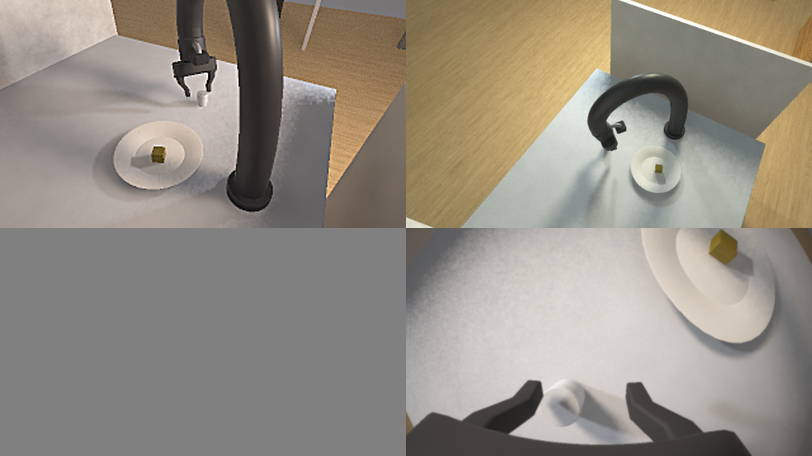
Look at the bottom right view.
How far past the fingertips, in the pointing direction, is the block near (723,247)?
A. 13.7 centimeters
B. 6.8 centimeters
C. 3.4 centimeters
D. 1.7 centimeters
B.
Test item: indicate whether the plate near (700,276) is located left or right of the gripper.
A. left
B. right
B.
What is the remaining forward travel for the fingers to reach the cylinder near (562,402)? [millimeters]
6 millimeters
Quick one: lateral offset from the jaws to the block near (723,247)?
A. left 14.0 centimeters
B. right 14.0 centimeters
B.
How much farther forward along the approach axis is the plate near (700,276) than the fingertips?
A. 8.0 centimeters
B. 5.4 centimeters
A.
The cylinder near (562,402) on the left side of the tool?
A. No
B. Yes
B.
